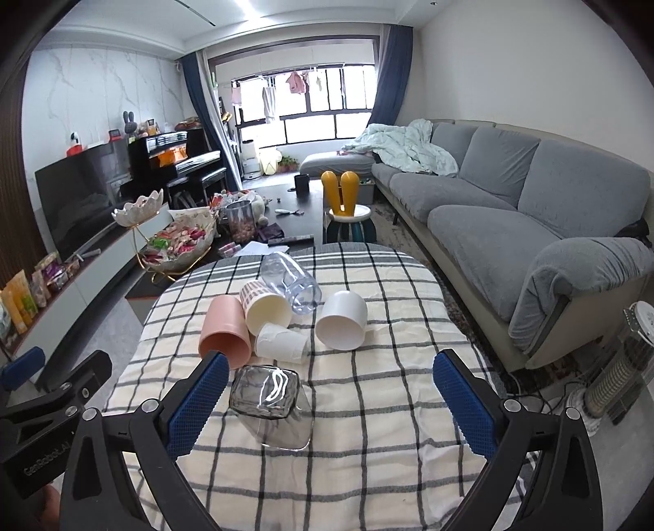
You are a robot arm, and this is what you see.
How far into the scene is the spot at (272, 178), counting from the camera in cm?
Answer: 396 cm
Compared with the spot at (367, 427), is the spot at (250, 108) farther from the camera?
Answer: Yep
Depth order question: does the spot at (212, 321) come after the spot at (278, 162) going away from the camera?
Answer: Nope
please estimate depth for the spot at (334, 131)
(Unit: cm)
Answer: 407 cm
